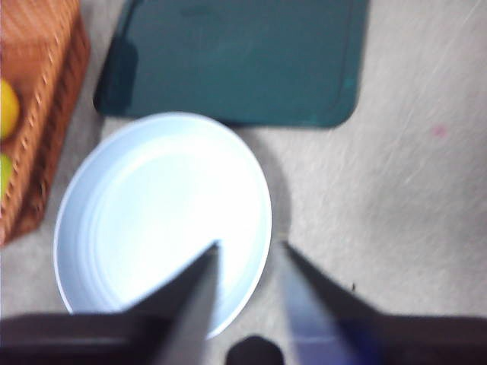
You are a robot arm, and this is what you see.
How far are you from the basket @ (55, 114)? Measure from the fingertips. Report lengths in inches. 11.8 in
